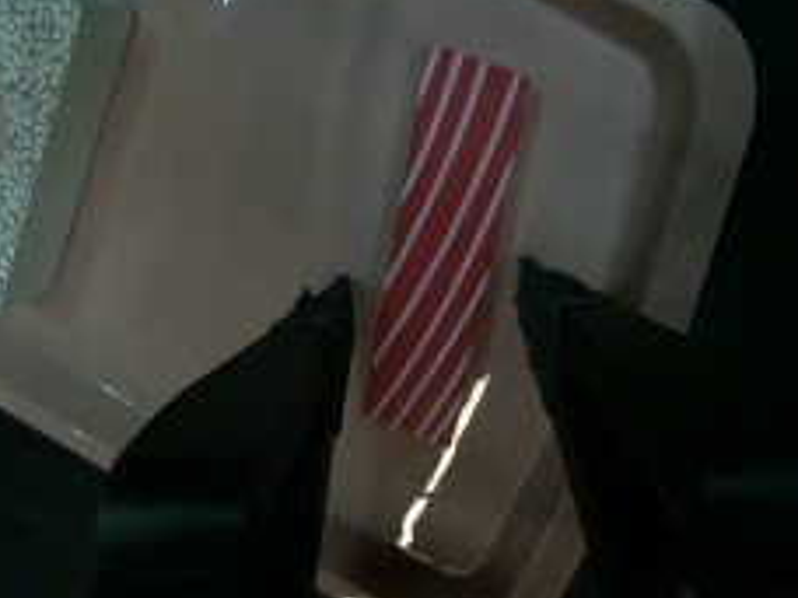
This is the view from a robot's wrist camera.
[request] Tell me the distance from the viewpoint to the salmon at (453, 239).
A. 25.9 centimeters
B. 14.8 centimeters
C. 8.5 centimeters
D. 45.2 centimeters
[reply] B
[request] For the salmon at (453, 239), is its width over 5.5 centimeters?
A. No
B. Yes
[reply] A
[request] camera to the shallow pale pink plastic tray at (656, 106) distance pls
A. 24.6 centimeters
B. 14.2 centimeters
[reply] B
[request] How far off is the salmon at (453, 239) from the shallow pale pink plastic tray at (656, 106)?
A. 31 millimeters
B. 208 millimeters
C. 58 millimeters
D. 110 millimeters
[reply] C
